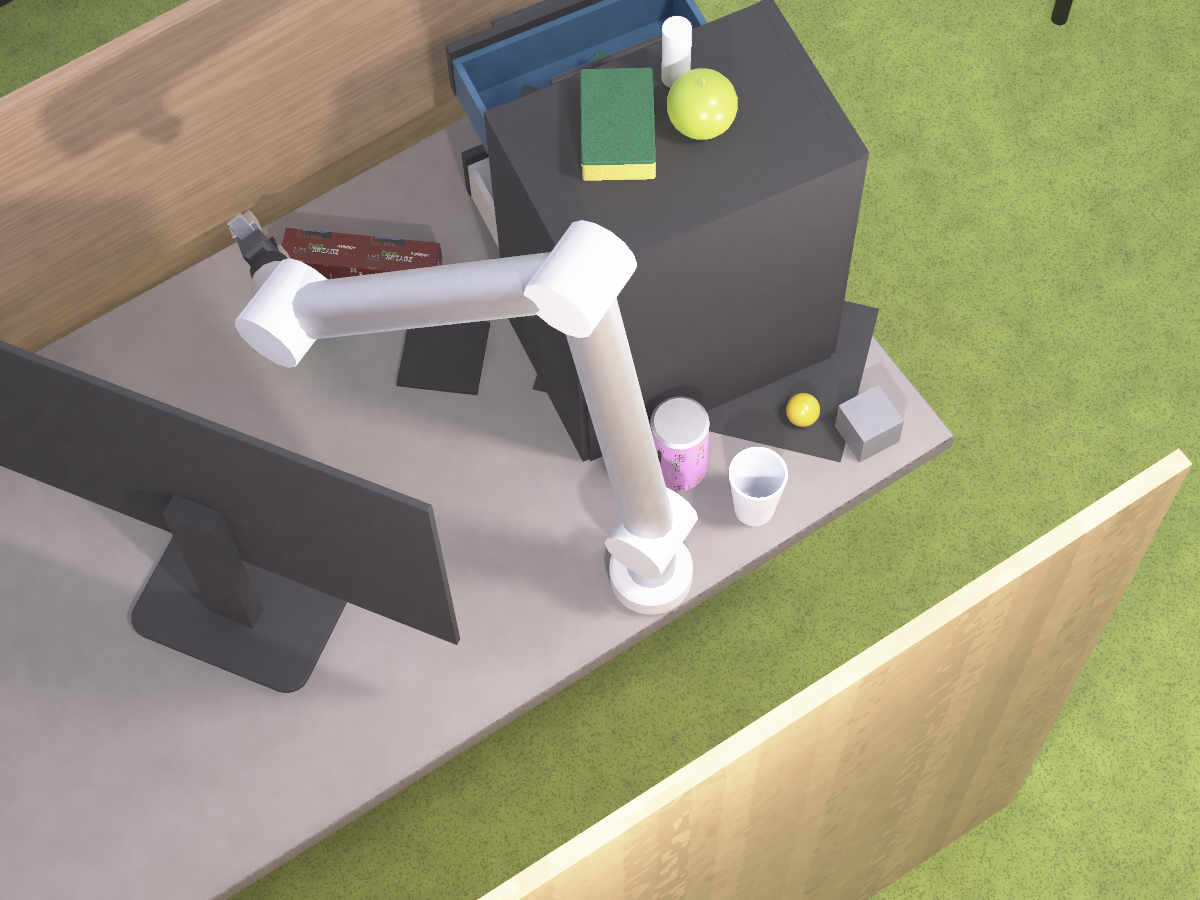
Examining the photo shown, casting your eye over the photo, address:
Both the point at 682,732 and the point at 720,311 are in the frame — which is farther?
the point at 682,732

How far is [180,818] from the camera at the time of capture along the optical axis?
7.822 feet

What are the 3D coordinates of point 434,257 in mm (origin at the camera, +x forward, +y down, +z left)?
(2642, -233, 200)

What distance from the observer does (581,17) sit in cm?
248.1

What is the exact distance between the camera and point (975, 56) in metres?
3.688

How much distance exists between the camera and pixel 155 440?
212.7cm

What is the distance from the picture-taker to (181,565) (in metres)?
2.503

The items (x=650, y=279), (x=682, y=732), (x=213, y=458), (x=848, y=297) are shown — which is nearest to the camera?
(x=213, y=458)

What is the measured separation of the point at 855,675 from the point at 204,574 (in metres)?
0.749

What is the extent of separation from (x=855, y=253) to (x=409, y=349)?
1.124 metres

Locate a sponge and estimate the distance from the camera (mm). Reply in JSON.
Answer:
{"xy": [617, 124], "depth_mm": 2207}

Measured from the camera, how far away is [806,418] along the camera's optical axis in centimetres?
254.6

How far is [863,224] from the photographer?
354.9 cm

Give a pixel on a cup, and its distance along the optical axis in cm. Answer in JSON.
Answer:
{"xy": [757, 484], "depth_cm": 252.4}

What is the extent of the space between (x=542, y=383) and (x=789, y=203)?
1.582 ft

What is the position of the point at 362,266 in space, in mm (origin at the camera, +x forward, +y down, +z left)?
(2639, -221, 287)

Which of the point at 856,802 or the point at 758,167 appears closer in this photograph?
the point at 758,167

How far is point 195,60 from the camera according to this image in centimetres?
247.3

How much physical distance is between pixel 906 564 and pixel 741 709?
0.341m
